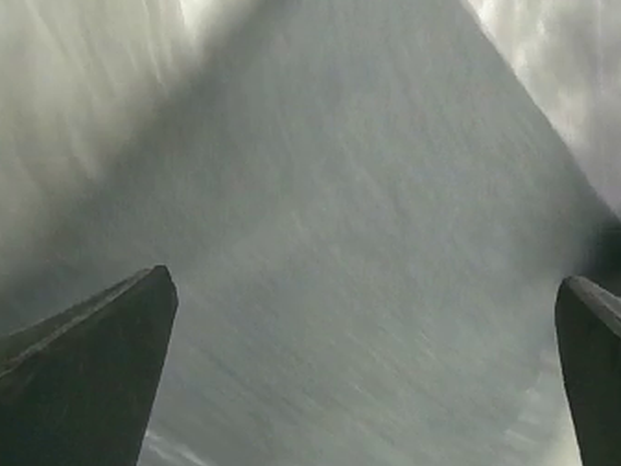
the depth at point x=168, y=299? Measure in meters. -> 0.153m
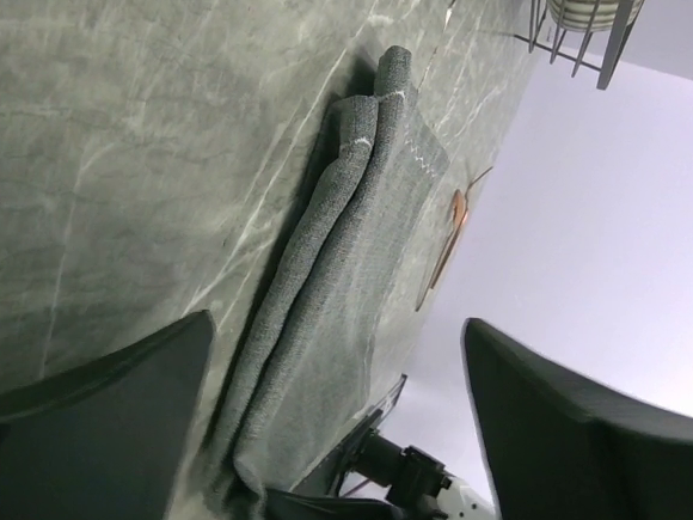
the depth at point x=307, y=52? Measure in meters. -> 0.179m
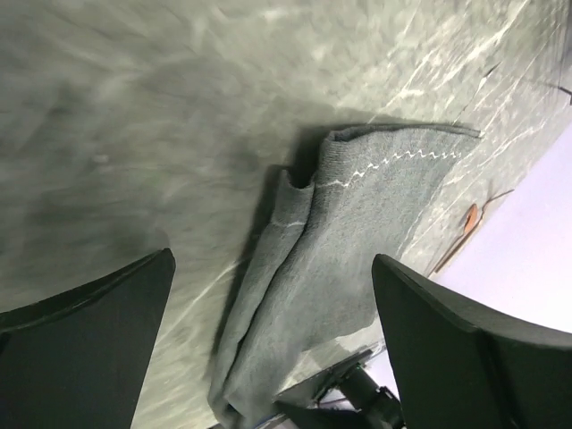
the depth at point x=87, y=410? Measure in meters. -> 0.087m
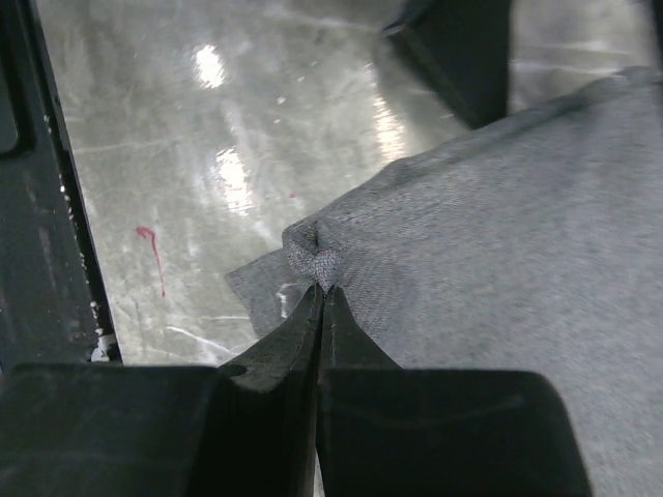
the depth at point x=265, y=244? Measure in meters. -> 0.224m
